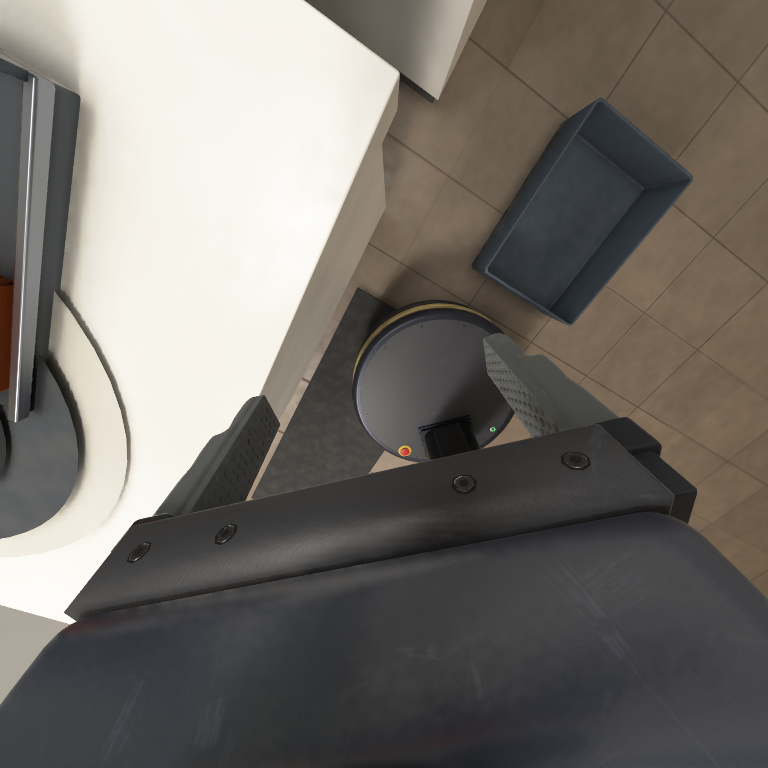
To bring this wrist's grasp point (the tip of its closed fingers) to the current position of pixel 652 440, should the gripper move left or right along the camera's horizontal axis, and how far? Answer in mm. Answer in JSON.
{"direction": "right", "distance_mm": 65}

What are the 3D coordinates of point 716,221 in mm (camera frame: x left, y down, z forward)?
(-1127, -551, 1048)

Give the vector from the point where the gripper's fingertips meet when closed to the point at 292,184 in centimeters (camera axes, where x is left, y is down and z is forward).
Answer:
(6.0, -14.1, 6.2)

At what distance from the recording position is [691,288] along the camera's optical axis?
1.141 m

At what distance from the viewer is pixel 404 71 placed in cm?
78.4

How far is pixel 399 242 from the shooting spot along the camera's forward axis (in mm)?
1087

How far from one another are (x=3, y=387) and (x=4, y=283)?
0.095 metres

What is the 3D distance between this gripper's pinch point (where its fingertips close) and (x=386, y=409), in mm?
914

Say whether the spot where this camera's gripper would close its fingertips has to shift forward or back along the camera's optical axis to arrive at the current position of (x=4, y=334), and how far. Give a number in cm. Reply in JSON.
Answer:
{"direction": "forward", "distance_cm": 8.2}

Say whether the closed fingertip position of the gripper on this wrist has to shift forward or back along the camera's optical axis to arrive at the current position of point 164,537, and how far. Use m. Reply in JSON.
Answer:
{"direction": "back", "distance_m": 0.087}

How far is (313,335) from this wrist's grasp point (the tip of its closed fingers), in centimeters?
57.0

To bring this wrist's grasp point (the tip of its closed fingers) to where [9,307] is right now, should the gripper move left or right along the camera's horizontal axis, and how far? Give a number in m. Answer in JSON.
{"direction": "left", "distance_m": 0.276}

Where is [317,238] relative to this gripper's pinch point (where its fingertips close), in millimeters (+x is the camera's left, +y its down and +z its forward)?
(45, -109, 77)

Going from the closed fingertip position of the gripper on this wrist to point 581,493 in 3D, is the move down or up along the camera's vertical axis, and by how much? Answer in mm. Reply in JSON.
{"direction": "down", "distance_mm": 18}

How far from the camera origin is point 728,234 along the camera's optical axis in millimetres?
1065

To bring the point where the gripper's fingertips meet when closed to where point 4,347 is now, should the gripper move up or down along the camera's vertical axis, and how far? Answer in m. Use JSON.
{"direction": "up", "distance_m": 0.029}

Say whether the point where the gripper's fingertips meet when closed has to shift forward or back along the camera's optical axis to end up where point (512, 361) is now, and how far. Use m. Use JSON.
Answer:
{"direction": "back", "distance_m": 0.037}

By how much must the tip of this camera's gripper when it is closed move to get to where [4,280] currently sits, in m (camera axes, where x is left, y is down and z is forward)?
(0.269, -0.075, 0.067)
